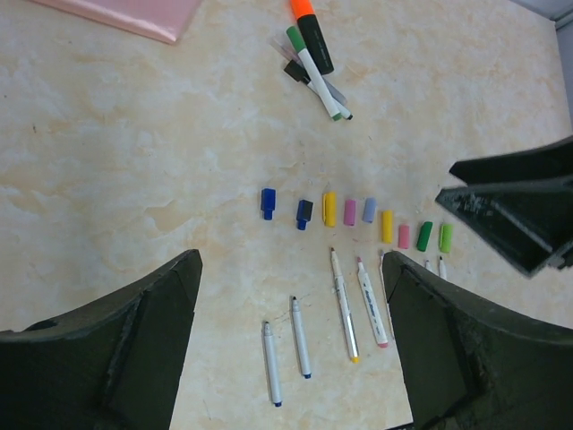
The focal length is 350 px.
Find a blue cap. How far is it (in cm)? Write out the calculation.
Location: (269, 194)
Opposite edges: (268, 188), (268, 219)
Apparent span = 219 − 188 = 31 px
Actual span ≈ 3.4 cm
Depth = focal length × actual span / apparent span = 350 × 3.4 / 31 = 38.4 cm
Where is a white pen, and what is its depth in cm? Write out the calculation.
Location: (297, 320)
Opposite edges: (292, 298), (307, 378)
Apparent span = √((307 − 292)² + (378 − 298)²) = 81 px
Actual span ≈ 8.5 cm
Depth = focal length × actual span / apparent span = 350 × 8.5 / 81 = 36.7 cm
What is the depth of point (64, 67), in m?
0.321
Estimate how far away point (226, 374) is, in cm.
34.0
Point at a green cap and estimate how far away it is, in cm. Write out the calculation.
Location: (293, 33)
Opposite edges: (290, 27), (301, 49)
Apparent span = √((301 − 290)² + (49 − 27)²) = 25 px
Actual span ≈ 2.9 cm
Depth = focal length × actual span / apparent span = 350 × 2.9 / 25 = 40.6 cm
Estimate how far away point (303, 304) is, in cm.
38.7
